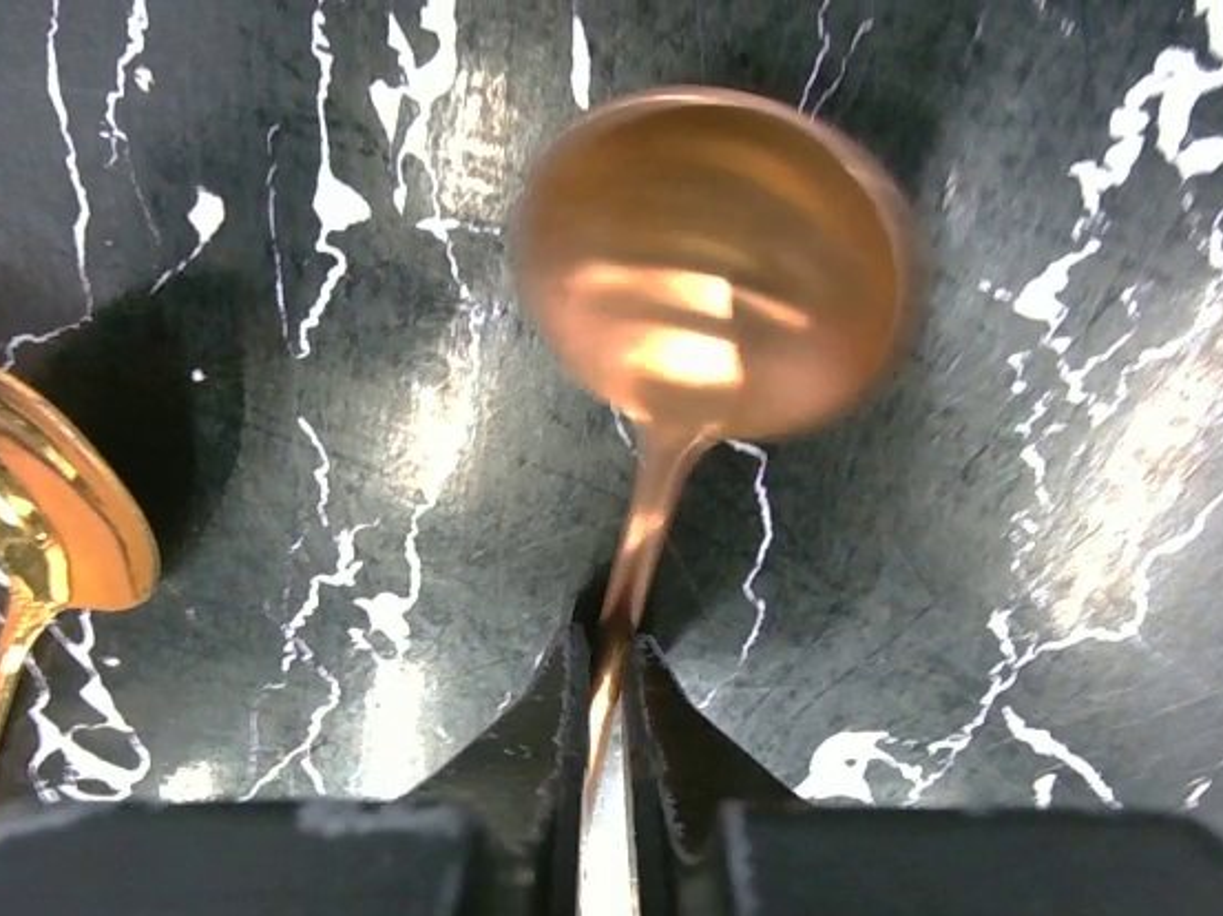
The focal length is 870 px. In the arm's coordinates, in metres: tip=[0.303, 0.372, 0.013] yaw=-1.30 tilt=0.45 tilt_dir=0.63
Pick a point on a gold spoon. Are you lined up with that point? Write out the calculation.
Gold spoon: pixel (18, 476)
Going straight down, the gripper lands at: (608, 653)
Error right in the image ≈ -0.079 m
Error up in the image ≈ 0.038 m
Image right, in the arm's axes = (cos(yaw), sin(yaw)) = (cos(-1.30), sin(-1.30)) = (0.267, -0.964)
Image up, in the arm's axes = (-sin(yaw), cos(yaw)) = (0.964, 0.267)
Move = error right * image right + error up * image up = -0.079 * (0.267, -0.964) + 0.038 * (0.964, 0.267) = (0.016, 0.086) m
Goal = tip + move = (0.303, 0.372) + (0.016, 0.086) = (0.319, 0.458) m
Distance to move = sqrt(0.016^2 + 0.086^2) = 0.087 m
Lined up (within 0.02 m)? 0.087 >= 0.02, so no
